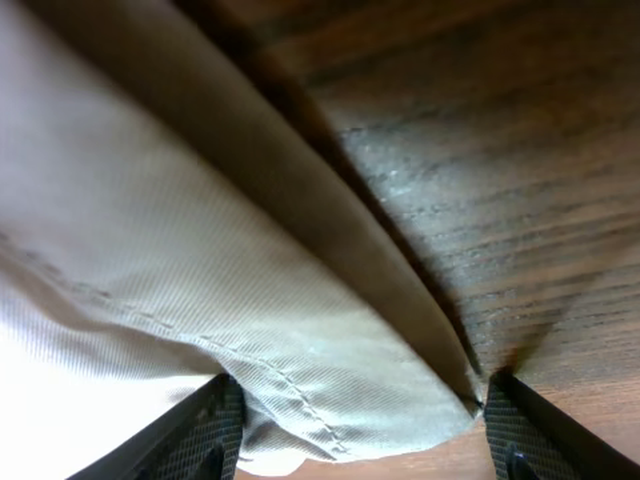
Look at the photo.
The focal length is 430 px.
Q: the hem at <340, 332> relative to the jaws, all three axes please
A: left: 3 millimetres / up: 28 millimetres / back: 15 millimetres
